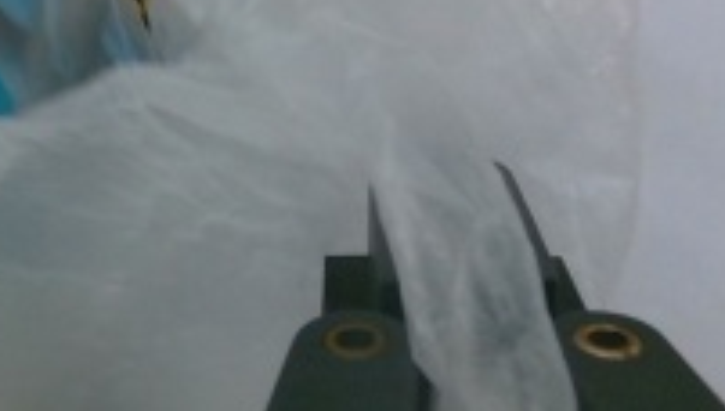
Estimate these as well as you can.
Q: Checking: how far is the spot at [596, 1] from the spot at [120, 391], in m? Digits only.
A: 0.14
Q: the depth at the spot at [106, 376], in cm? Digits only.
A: 15
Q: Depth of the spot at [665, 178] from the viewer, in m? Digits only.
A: 0.17
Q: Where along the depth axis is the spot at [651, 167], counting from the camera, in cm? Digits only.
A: 17
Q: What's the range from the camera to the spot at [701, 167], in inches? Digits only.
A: 7
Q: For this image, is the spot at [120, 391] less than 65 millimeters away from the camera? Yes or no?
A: No.
